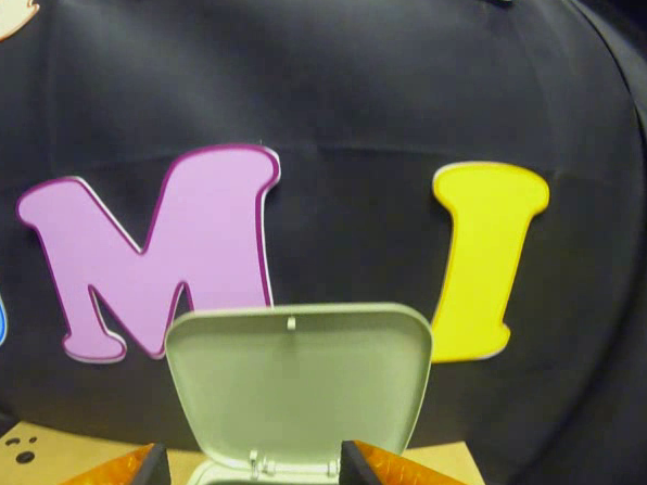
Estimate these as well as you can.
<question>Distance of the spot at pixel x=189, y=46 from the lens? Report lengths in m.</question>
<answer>0.319 metres, roughly.</answer>
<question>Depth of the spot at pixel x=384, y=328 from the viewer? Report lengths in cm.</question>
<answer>About 21.6 centimetres from the camera.</answer>
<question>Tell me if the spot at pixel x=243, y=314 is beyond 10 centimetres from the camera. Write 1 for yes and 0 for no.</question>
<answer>1</answer>
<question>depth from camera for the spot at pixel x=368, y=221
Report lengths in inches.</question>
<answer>It's roughly 15.0 inches from the lens.</answer>
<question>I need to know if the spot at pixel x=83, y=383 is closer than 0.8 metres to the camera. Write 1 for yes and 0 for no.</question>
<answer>1</answer>
